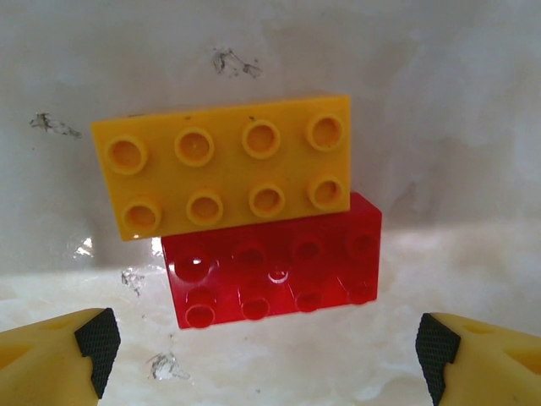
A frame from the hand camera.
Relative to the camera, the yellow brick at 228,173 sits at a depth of 0.085 m.
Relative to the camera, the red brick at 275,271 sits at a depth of 0.098 m.
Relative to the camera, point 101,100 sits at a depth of 0.093 m.
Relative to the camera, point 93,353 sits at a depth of 0.083 m.
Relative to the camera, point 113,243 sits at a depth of 0.109 m.
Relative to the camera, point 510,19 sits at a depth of 0.099 m.
